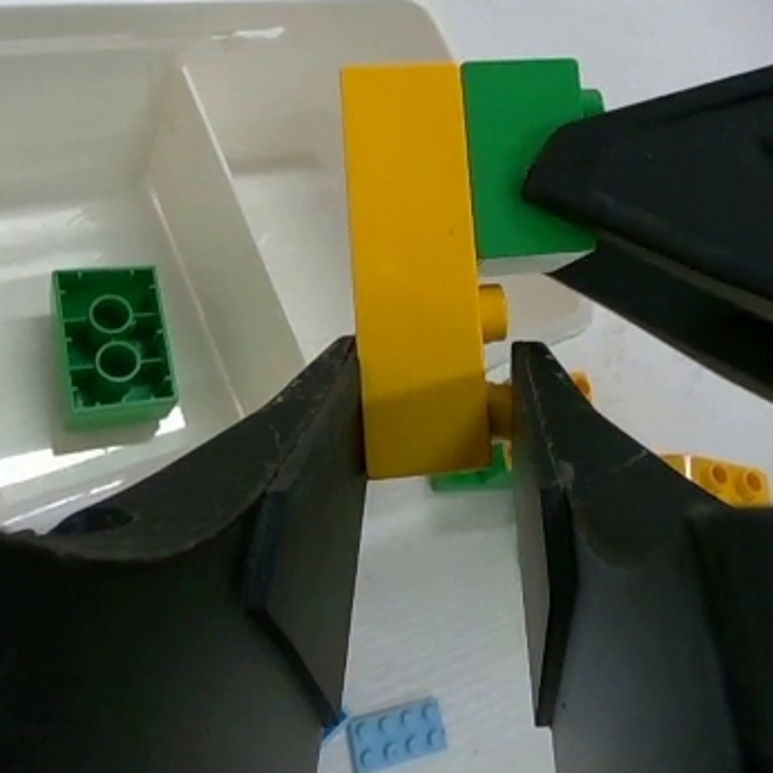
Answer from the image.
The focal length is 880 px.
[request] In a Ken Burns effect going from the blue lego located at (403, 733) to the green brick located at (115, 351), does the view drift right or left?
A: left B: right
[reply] A
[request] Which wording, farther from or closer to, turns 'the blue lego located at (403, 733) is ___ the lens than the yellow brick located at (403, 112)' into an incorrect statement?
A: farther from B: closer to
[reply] B
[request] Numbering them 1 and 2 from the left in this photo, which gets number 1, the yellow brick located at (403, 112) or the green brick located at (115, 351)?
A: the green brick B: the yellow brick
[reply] A
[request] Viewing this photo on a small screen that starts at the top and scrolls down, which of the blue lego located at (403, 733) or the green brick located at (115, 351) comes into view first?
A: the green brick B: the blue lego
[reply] A
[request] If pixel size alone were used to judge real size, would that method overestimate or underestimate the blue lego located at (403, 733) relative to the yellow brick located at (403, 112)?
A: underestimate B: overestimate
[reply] A
